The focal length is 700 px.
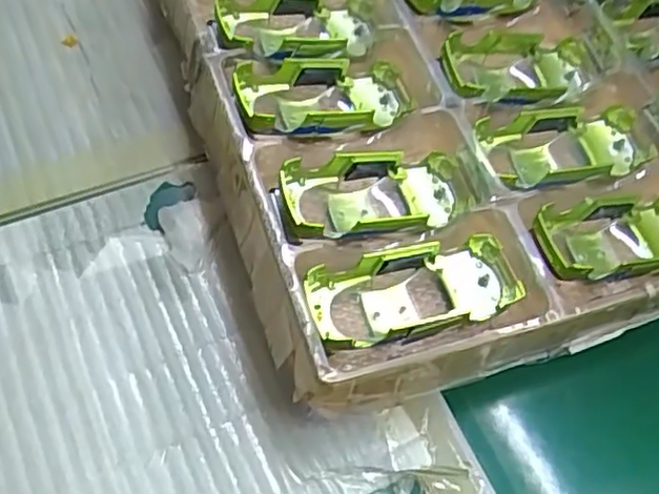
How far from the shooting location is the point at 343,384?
1.264 ft

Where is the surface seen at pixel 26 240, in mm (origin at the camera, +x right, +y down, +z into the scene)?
(-219, -5, 503)

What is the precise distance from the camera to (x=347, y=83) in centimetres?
52.6

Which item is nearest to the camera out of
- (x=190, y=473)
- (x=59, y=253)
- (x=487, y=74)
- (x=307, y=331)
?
(x=307, y=331)

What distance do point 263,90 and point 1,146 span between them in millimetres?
218

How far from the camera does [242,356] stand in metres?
0.480

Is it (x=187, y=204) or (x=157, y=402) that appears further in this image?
(x=187, y=204)

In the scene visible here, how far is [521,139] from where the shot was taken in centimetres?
51.9

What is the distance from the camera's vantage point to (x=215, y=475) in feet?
1.453

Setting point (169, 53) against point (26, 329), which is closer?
point (26, 329)

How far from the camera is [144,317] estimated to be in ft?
1.589

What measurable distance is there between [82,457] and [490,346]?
261 mm

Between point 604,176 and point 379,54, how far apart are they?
0.623 ft

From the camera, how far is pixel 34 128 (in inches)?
21.94

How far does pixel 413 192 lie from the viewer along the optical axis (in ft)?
1.616

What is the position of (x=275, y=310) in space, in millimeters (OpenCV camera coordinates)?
(-32, 38, 422)

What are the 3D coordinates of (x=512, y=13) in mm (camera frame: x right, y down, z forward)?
(151, -193, 583)

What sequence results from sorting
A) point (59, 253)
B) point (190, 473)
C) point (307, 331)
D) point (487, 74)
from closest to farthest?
point (307, 331)
point (190, 473)
point (59, 253)
point (487, 74)

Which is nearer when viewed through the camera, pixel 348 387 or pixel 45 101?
pixel 348 387

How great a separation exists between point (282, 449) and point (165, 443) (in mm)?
75

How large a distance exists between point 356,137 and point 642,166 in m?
0.203

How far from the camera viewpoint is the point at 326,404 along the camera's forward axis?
0.392 m

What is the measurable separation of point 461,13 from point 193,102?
22.4cm
